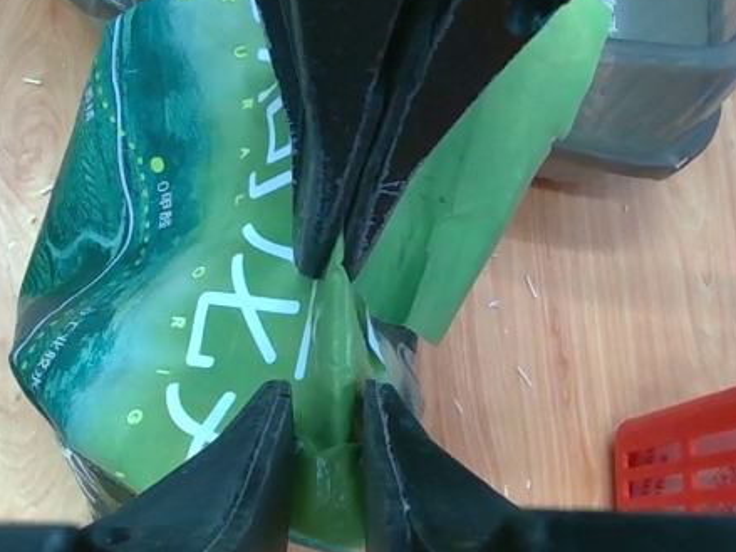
<question>What's the z-distance of the spot at pixel (520,218) from the camera in cm? Format: JSON</question>
<answer>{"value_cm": 41.3}</answer>
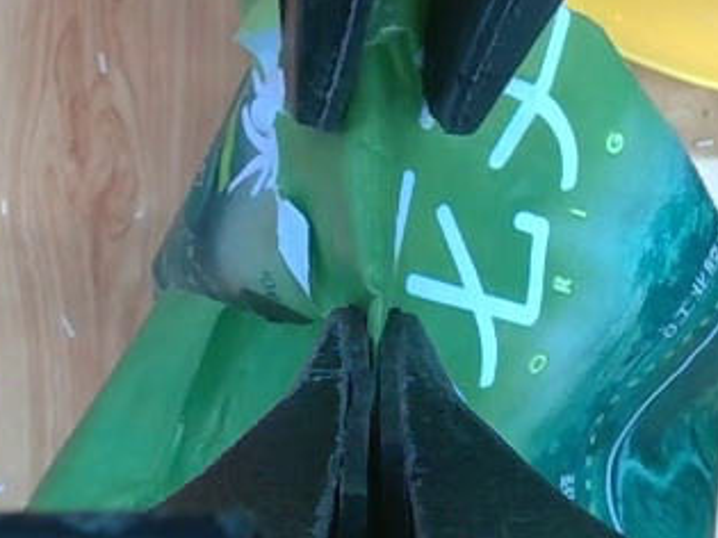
<question>What's the z-distance of the spot at pixel (112,208) from the camera in cm? Format: JSON</question>
<answer>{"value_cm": 34.5}</answer>
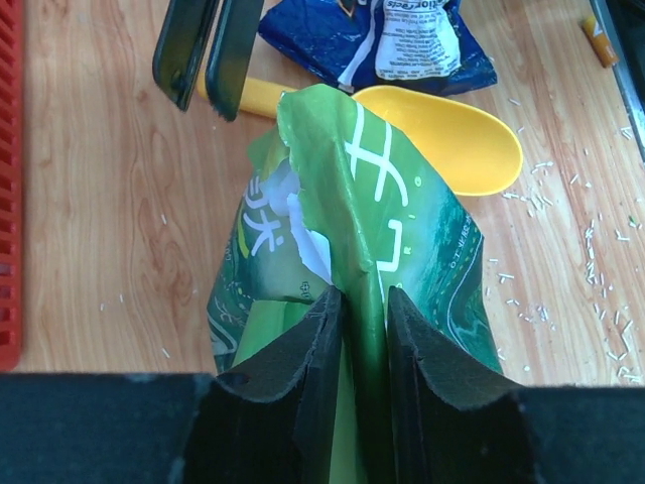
<question>What's the z-distance of the spot at pixel (529,221) from the camera in cm? Format: JSON</question>
<answer>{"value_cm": 31.0}</answer>
